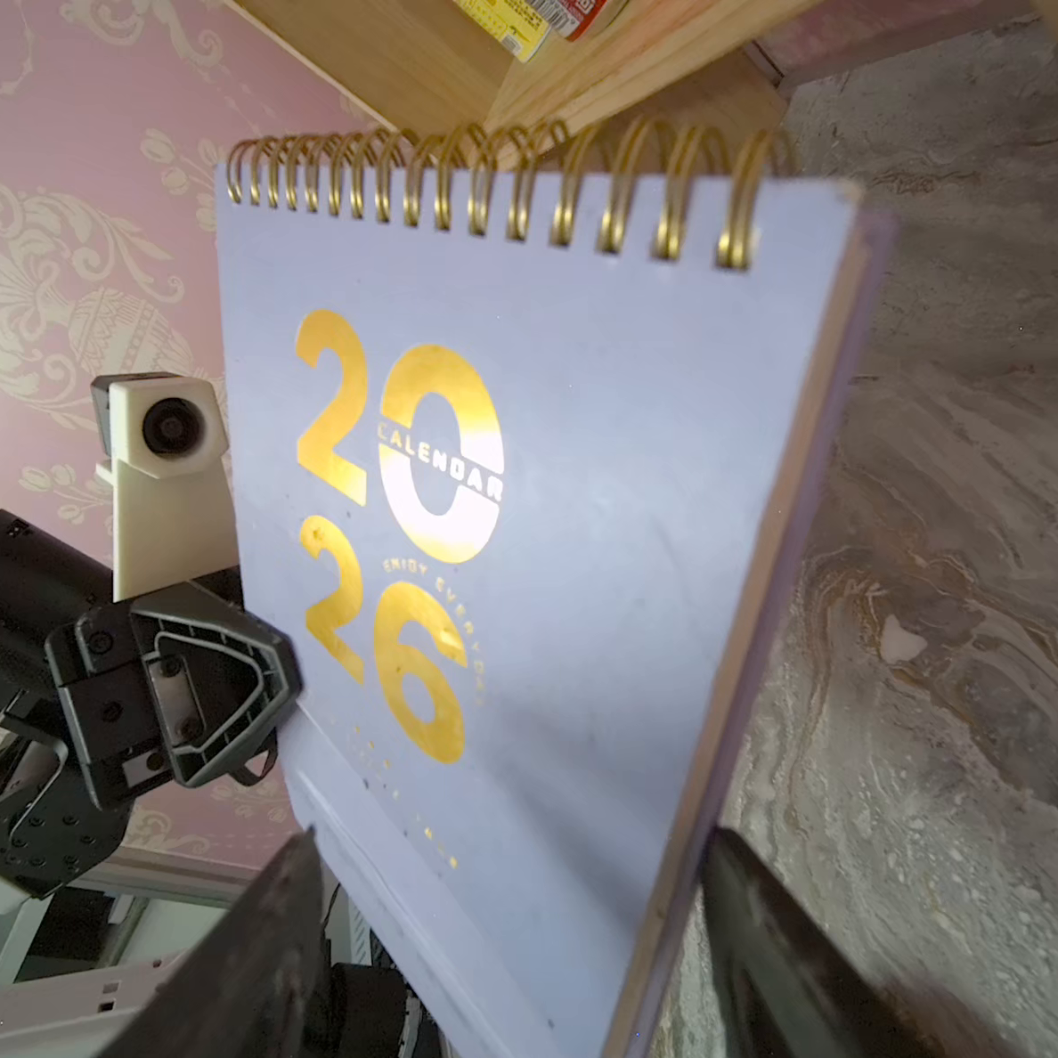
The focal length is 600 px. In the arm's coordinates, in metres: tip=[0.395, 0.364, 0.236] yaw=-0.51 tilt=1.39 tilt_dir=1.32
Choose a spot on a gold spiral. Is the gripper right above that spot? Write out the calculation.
Gold spiral: at (273, 168)
Going straight down, the gripper lands at: (588, 889)
Error right in the image ~ 0.023 m (measured parallel to the ground, though from here the point appears left of the landing spot)
Error up in the image ~ 0.103 m
Image right, in the arm's axes = (cos(yaw), sin(yaw)) = (cos(-0.51), sin(-0.51)) = (0.873, -0.488)
Image up, in the arm's axes = (-sin(yaw), cos(yaw)) = (0.488, 0.873)
Move = error right * image right + error up * image up = 0.023 * (0.873, -0.488) + 0.103 * (0.488, 0.873) = (0.070, 0.079) m
Target = tip + move = (0.395, 0.364) + (0.070, 0.079) = (0.465, 0.443) m
Distance to move = sqrt(0.070**2 + 0.079**2) = 0.106 m
Lined up (within 0.02 m)? 0.106 >= 0.02, so no
